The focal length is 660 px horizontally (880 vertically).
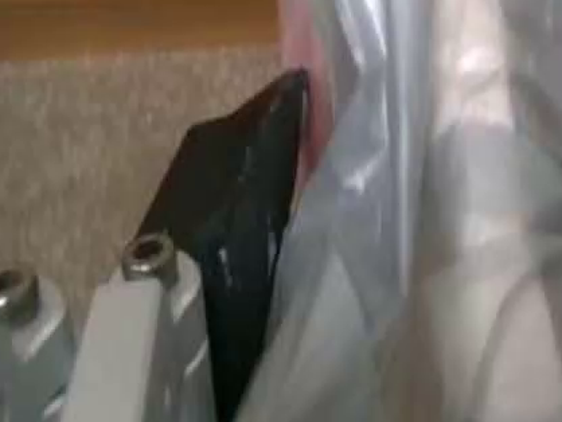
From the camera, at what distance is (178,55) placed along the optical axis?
1.436ft

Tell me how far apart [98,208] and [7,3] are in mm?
104

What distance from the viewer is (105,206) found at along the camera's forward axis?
1.342 feet

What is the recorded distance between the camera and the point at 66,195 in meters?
0.416

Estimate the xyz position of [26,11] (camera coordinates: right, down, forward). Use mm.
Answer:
(-150, -91, 418)

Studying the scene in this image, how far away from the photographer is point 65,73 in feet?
1.465

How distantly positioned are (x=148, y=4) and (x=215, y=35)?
0.043m

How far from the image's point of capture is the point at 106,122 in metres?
0.429

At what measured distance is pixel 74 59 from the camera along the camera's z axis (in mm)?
448

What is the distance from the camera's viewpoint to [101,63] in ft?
1.458

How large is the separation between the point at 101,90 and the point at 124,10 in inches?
1.81

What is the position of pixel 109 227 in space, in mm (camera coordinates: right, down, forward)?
(-96, 6, 404)

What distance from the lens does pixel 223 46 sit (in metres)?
0.432

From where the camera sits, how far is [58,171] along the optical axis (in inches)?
16.66

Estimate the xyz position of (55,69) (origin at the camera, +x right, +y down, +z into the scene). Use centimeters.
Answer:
(-14.2, -7.0, 44.9)
